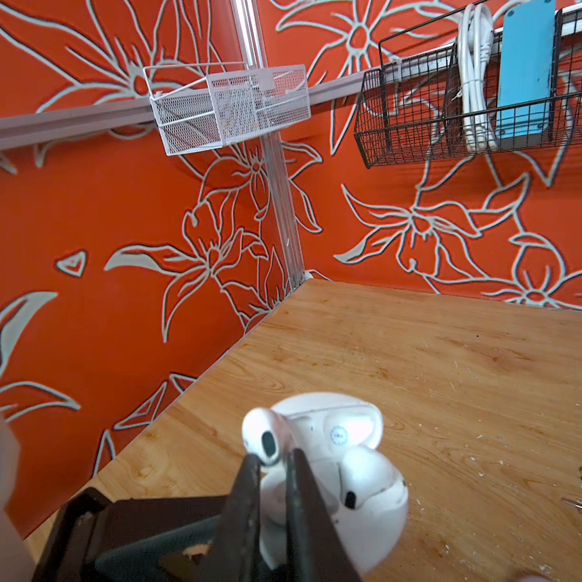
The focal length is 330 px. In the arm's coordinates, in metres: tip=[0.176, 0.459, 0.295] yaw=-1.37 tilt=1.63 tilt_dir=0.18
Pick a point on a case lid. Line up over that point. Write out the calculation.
Case lid: at (345, 417)
Where the gripper would land: (281, 497)
Error right in the picture ≈ 0.025 m
Error up in the picture ≈ 0.021 m
Picture right, in the arm's axes = (cos(yaw), sin(yaw)) = (cos(-1.37), sin(-1.37)) = (0.199, -0.980)
Picture up, in the arm's axes = (-sin(yaw), cos(yaw)) = (0.980, 0.199)
Move = error right * picture right + error up * picture up = 0.025 * (0.199, -0.980) + 0.021 * (0.980, 0.199) = (0.026, -0.020) m
New position = tip + move = (0.176, 0.459) + (0.026, -0.020) = (0.202, 0.439) m
Distance to move = sqrt(0.026^2 + (-0.020)^2) = 0.033 m
Lined up before moving (within 0.02 m)? 0.033 >= 0.02, so no
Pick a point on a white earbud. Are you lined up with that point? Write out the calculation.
White earbud: at (263, 436)
Where the gripper would land: (281, 497)
Error right in the picture ≈ -0.002 m
Error up in the picture ≈ 0.010 m
Picture right, in the arm's axes = (cos(yaw), sin(yaw)) = (cos(-1.37), sin(-1.37)) = (0.199, -0.980)
Picture up, in the arm's axes = (-sin(yaw), cos(yaw)) = (0.980, 0.199)
Move = error right * picture right + error up * picture up = -0.002 * (0.199, -0.980) + 0.010 * (0.980, 0.199) = (0.009, 0.004) m
New position = tip + move = (0.176, 0.459) + (0.009, 0.004) = (0.185, 0.463) m
Distance to move = sqrt(0.009^2 + 0.004^2) = 0.010 m
Lined up (within 0.02 m)? 0.010 < 0.02, so yes
